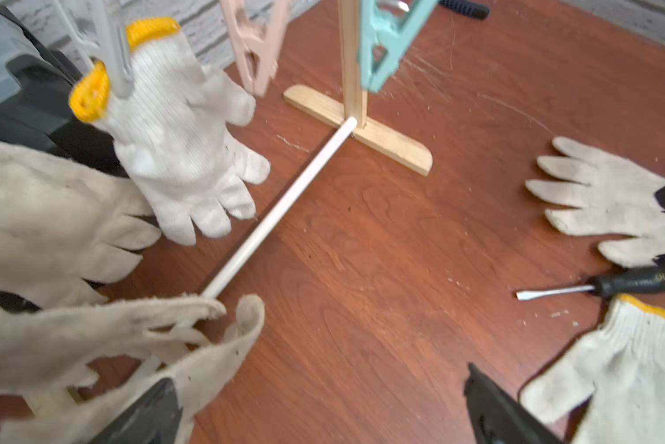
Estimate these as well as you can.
Side offset from my fingertips to the off-white knit work glove at (x=608, y=186)? [cm] Tell me briefly.
Answer: Something like 33.0 centimetres to the right.
Side offset from my fingertips to the white clip at (x=99, y=25)? [cm] Tell me briefly.
Answer: Something like 10.4 centimetres to the left.
Side offset from my fingertips to the black-handled screwdriver at (x=649, y=280)? [cm] Tell me briefly.
Answer: Something like 31.5 centimetres to the right.
What is the depth gap between the gripper fingertips and the black-handled screwdriver at (x=649, y=280), along the approach direction only? [cm] Tell me briefly.
Answer: About 16.8 centimetres, forward only.
Along the gripper's pointing direction, would the white clip at (x=99, y=25) lie beyond a 20 centimetres advance?
Answer: No.
To point directly at the white clip at (x=99, y=25), which way does the arm need to shift in the wrist camera view, upward or downward? Answer in a sentence.
Answer: Go up.
